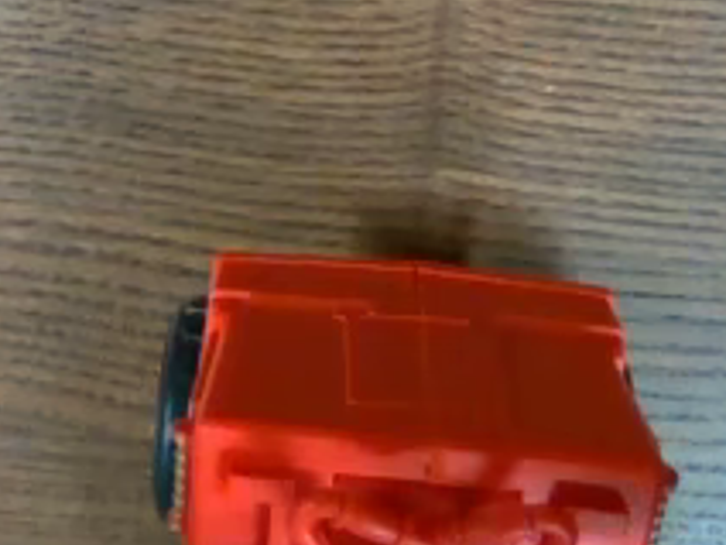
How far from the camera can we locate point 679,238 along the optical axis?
0.165m

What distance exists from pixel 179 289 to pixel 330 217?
1.00 inches

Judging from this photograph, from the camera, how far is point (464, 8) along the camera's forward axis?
154 mm

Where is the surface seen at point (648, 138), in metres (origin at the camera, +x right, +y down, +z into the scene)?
(0.041, -0.019, 0.160)

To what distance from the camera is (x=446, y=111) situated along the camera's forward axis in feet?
0.521

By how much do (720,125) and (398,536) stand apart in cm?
8.9

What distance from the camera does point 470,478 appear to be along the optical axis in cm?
10.2

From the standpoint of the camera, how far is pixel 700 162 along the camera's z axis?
0.530 ft

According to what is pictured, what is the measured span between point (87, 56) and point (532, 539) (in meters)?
0.094

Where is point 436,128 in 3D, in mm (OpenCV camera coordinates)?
(11, -21, 160)

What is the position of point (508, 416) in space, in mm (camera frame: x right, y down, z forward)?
(14, 14, 107)

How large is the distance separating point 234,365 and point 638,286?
0.078m

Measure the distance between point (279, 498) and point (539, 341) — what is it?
37 mm

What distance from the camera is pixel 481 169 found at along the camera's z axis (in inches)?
6.36

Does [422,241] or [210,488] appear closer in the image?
[210,488]

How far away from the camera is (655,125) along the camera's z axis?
6.29 inches

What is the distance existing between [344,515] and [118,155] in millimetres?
80

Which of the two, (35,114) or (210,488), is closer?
(210,488)

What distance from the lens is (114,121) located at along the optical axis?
15.9cm

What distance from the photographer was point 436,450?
0.101m
